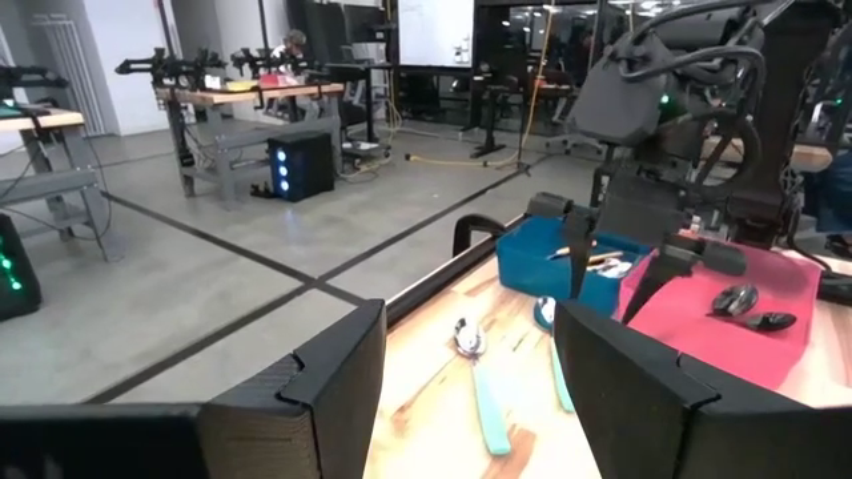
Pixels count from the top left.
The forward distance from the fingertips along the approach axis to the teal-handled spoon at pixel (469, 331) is 350 mm.
